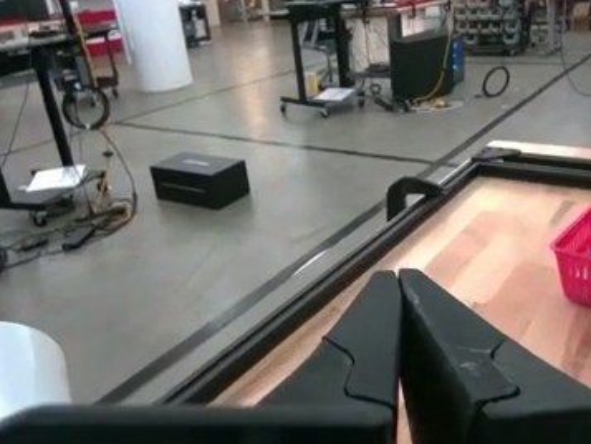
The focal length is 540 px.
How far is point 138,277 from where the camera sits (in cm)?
245.8

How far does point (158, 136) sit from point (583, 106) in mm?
3358

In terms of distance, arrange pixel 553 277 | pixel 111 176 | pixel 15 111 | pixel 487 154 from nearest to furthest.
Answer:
1. pixel 553 277
2. pixel 487 154
3. pixel 111 176
4. pixel 15 111

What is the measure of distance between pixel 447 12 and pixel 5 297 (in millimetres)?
4335

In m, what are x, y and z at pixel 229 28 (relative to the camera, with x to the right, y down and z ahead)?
(-0.786, -2.336, 6.472)

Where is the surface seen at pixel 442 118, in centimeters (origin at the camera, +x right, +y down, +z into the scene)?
(112.6, -78.9, 396.2)

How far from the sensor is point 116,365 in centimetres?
191.0

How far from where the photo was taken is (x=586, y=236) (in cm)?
51.7

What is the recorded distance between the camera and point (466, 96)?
4409 mm

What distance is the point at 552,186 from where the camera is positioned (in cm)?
71.9

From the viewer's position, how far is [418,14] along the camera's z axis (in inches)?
192.12

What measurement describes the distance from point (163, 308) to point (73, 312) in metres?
0.38

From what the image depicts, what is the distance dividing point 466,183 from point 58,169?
3.22 metres

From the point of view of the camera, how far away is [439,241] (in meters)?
0.63

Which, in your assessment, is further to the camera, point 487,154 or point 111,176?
point 111,176

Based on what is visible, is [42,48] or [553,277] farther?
[42,48]

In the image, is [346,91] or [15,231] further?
[346,91]

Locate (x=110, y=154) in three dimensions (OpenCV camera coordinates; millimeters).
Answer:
(-1317, -487, 3970)

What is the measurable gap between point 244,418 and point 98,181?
11.834 feet

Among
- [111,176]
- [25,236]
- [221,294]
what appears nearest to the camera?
[221,294]

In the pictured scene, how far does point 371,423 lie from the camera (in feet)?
0.12

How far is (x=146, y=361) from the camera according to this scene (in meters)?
1.89

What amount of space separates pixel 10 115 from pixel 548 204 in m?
4.65
